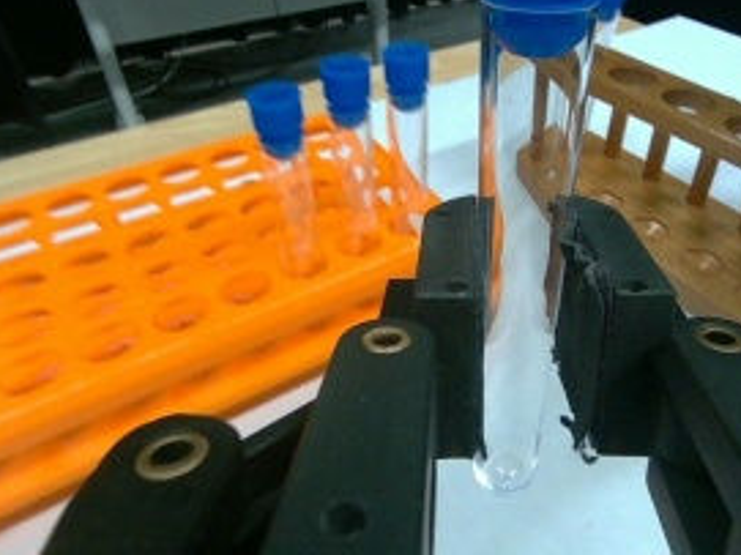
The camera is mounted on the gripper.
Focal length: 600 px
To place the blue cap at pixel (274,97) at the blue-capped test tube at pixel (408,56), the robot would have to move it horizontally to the right in the image.
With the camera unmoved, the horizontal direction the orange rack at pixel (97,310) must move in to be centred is right.
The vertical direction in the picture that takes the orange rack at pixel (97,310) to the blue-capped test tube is up.
